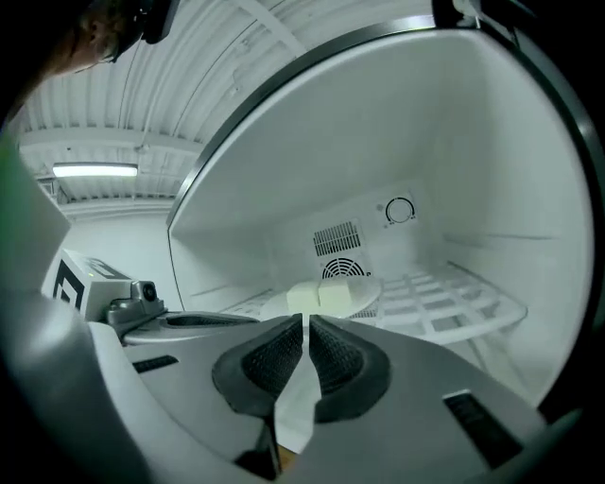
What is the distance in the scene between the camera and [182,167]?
7.273 ft

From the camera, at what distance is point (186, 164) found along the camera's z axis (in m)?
2.21

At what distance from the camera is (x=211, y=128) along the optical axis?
174.7 centimetres

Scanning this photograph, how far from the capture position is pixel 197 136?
177.2 cm

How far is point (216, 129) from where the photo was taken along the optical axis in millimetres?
1815
